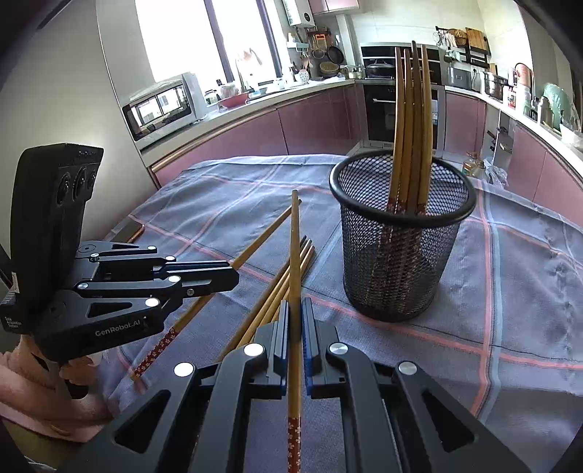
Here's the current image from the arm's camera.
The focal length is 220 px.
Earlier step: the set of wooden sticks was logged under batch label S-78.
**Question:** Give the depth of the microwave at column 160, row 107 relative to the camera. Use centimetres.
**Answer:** About 63.7 centimetres

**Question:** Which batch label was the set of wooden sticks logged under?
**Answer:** S-78

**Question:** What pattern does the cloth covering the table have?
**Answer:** It has a plaid pattern of pale blue and pinkish stripes on a grey-blue background.

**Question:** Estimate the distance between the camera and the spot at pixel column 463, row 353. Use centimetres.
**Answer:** About 11.2 centimetres

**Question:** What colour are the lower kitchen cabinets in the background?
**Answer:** Purple or mauve

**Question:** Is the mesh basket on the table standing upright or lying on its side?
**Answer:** Standing upright

